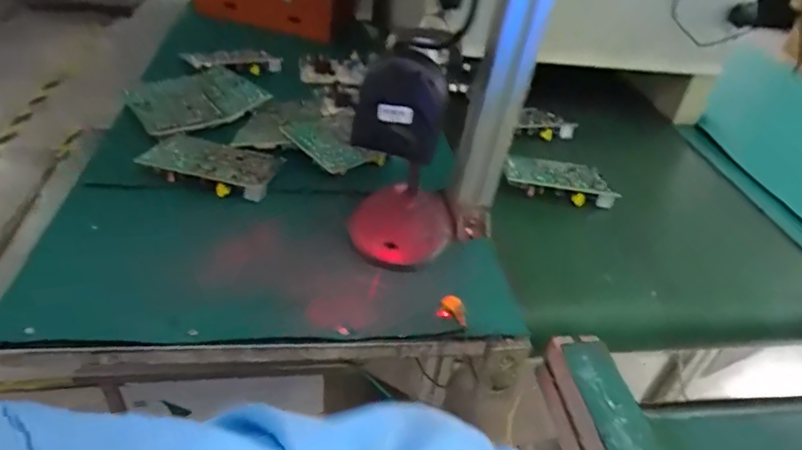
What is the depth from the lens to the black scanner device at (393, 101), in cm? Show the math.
Edge pixels: (417, 52), (387, 154)
Actual size across the view ≈ 9.0 cm
Size in the image = sqrt((417 - 387)^2 + (154 - 52)^2) = 106 px
Focal length ≈ 540 px
Depth = focal length * actual size / size in the image = 540 * 9.0 / 106 = 45.8 cm
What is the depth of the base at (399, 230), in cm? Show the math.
Edge pixels: (346, 226), (453, 226)
Actual size across the view ≈ 11.8 cm
Size in the image = 453 - 346 = 107 px
Depth = focal length * actual size / size in the image = 540 * 11.8 / 107 = 59.6 cm
